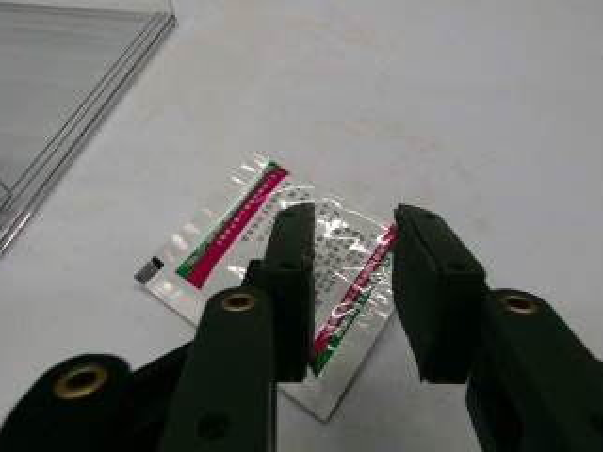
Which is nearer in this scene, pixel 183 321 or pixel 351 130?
pixel 183 321

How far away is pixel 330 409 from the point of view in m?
0.12

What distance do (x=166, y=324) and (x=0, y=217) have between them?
3.25 inches

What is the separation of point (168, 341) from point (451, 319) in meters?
0.10

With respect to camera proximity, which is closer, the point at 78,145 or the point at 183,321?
the point at 183,321

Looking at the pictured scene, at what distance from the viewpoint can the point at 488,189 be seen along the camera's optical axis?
17.6 centimetres

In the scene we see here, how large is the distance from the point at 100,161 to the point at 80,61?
85 millimetres

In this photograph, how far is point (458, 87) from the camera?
220mm

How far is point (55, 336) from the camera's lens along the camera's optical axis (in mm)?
144

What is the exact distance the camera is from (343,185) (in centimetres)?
18.0

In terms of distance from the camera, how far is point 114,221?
0.569 ft

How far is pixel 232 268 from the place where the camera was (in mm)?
157

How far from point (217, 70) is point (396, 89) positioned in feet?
0.34

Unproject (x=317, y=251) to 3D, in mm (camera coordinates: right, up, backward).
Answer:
(6, -10, -159)

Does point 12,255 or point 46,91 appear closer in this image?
point 12,255

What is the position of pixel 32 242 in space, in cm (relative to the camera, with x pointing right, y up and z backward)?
(-10.7, -0.6, -16.9)

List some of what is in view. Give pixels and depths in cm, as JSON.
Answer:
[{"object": "sachet", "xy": [234, 230], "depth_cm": 16.7}]

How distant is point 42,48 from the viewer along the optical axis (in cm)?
25.3
